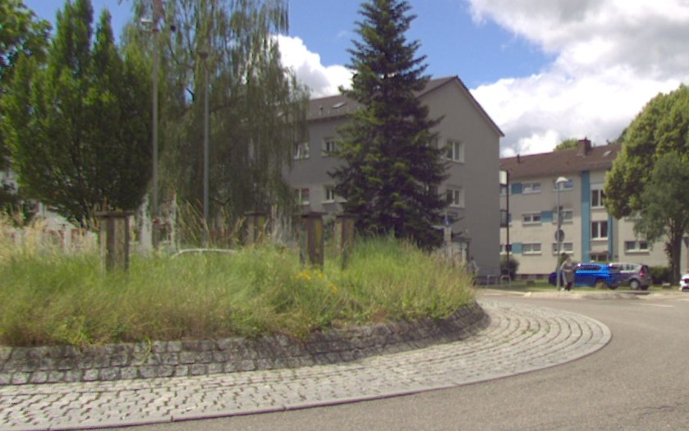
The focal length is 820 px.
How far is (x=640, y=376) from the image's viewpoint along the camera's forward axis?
9622 mm

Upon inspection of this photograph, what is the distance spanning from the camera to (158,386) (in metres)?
9.13

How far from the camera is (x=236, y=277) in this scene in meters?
11.7

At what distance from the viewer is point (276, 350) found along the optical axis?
9.89 meters

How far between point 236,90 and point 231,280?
30.9m

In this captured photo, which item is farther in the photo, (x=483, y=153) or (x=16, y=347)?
(x=483, y=153)

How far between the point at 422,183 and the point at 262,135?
824cm

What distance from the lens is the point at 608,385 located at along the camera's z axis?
351 inches

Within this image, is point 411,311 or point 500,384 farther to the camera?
point 411,311

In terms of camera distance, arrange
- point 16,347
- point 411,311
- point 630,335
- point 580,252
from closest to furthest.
point 16,347
point 411,311
point 630,335
point 580,252

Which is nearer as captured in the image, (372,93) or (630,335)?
(630,335)

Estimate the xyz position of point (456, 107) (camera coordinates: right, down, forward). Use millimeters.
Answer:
(7059, -6536, 50930)

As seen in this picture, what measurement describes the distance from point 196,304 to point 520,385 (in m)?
4.05

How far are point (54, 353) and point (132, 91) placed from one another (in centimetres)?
2157

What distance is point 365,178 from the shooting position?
38.1 meters

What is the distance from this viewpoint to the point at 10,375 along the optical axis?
9.22 m

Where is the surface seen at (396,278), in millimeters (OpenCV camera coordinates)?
(846, 992, 13103)

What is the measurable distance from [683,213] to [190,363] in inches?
1859

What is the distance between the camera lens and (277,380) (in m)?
9.54

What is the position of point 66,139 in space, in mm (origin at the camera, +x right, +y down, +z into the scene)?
(-9248, -2477, 28596)

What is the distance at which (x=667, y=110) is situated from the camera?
5557cm

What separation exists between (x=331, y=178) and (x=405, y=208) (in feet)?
17.3

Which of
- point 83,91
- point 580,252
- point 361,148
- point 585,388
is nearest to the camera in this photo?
point 585,388
